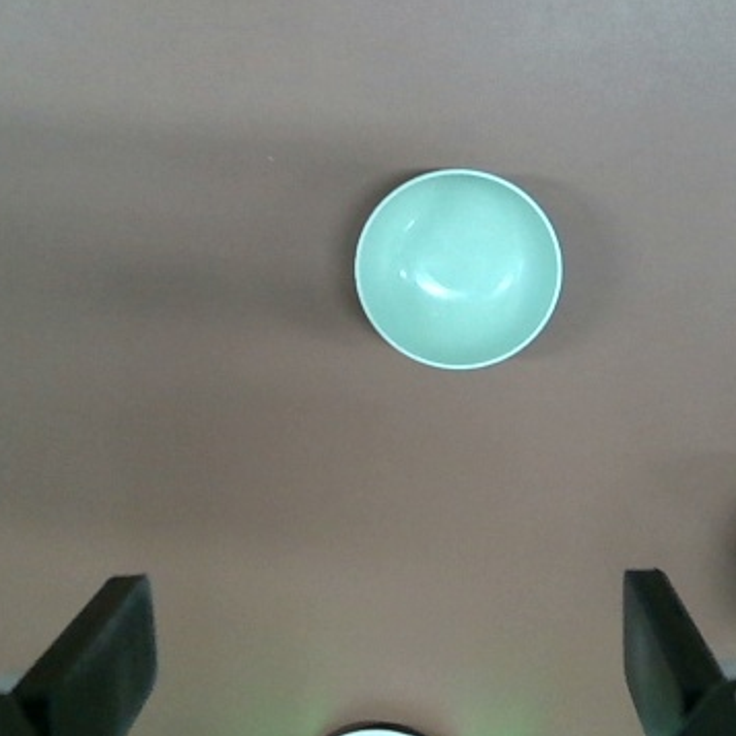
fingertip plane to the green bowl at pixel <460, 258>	41.5 centimeters
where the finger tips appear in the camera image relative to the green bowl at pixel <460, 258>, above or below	below
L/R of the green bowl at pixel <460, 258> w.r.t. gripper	right
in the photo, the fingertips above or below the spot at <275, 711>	above
